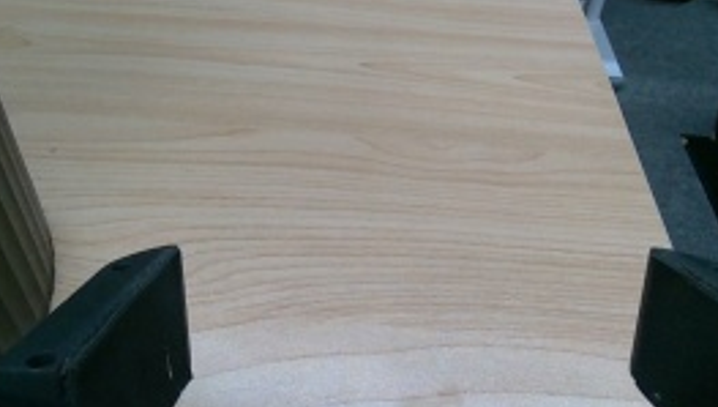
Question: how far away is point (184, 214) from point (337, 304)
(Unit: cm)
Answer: That's roughly 6.8 cm.

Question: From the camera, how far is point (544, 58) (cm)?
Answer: 30.5 cm, roughly.

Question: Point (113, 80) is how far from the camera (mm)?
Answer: It's 282 mm away.

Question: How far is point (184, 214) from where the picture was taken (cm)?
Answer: Roughly 21.4 cm from the viewpoint.

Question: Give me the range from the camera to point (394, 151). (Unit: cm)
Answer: Roughly 24.5 cm from the viewpoint.

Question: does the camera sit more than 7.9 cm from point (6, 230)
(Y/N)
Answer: Y

